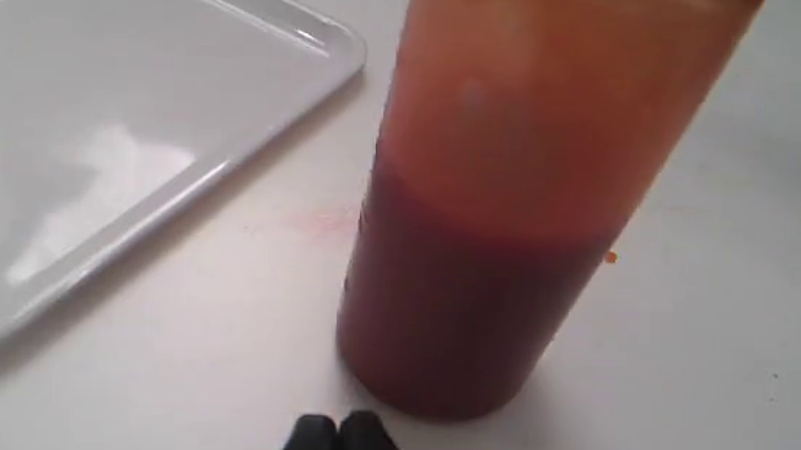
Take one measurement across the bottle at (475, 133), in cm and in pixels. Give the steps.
Actual size ≈ 6.3 cm
Edge pixels: (392, 82), (624, 225)
Size in the image = sqrt((624 - 392)^2 + (225 - 82)^2) = 273 px
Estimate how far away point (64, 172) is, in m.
0.29
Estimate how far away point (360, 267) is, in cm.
20.8
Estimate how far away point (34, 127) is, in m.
0.30
